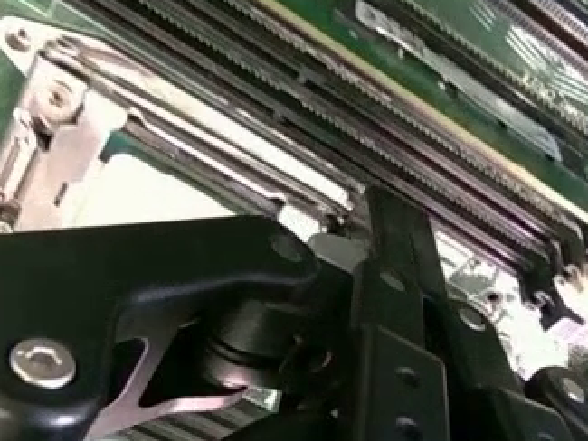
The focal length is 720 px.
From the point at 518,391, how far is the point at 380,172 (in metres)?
0.068

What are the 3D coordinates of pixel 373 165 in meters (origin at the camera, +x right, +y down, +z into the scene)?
(0.018, -0.012, 0.160)

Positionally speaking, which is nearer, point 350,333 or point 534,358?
point 350,333

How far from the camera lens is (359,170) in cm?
16.2

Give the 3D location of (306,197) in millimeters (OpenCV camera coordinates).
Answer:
(3, -5, 168)

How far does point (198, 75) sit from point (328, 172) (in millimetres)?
36

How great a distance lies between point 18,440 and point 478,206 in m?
0.118

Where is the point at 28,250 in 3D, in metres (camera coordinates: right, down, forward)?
(-0.032, 0.004, 0.088)

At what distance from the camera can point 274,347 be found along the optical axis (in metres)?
0.108

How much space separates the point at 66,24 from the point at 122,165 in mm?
31

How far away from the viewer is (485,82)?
0.140 m

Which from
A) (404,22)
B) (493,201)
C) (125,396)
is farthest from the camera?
(493,201)

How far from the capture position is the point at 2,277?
0.081 meters

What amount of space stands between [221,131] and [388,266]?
5.7 centimetres

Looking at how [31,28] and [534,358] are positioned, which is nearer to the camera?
[31,28]

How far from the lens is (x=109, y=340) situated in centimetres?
8.0

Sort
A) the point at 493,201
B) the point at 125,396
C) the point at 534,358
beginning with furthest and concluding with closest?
the point at 534,358 → the point at 493,201 → the point at 125,396

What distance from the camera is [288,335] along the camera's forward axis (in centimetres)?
10.9

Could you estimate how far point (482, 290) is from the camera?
18.1cm

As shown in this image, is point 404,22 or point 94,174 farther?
point 94,174

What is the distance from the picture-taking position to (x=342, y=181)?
0.543ft

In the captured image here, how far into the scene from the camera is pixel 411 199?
164 mm

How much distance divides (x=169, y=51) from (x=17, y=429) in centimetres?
9.8
